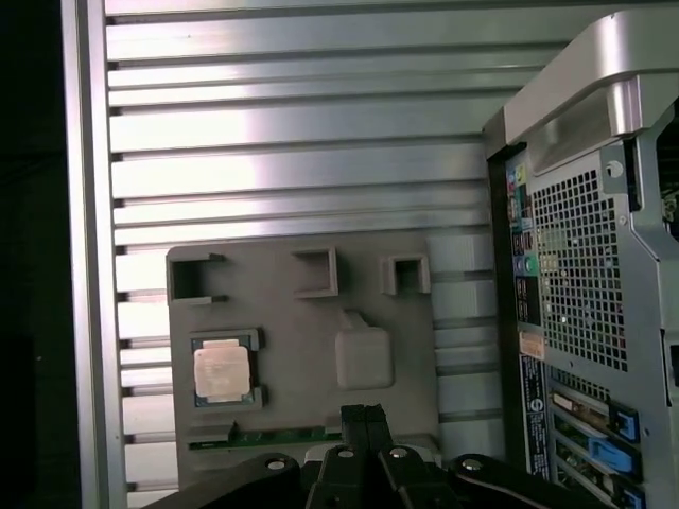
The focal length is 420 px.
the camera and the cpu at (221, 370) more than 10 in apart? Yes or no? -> yes
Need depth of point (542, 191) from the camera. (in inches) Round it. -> The camera is 11 in from point (542, 191).
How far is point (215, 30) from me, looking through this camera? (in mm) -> Close to 363 mm.
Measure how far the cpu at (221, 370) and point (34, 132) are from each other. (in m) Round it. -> Straight line: 1.22 m.
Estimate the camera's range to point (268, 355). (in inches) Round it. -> Depth: 14 in.
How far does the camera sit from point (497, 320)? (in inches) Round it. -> Estimated at 14 in.
